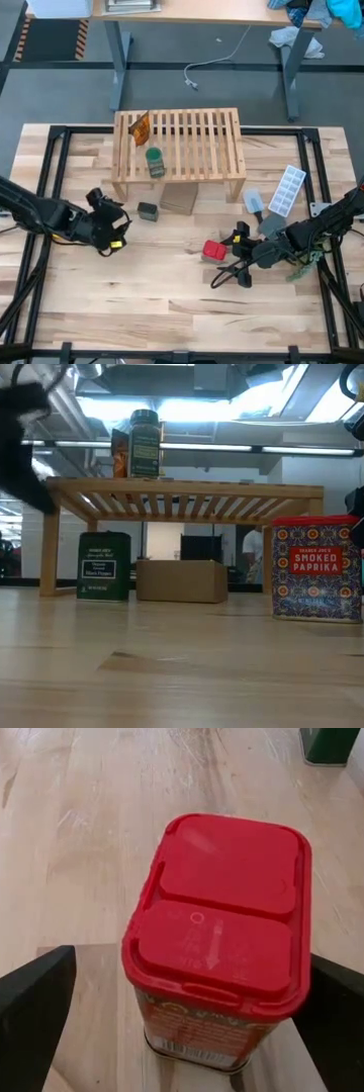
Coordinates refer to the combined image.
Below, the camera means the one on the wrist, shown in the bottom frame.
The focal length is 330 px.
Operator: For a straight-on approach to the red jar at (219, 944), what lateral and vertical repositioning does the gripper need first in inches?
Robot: right 0.3 inches / up 0.8 inches
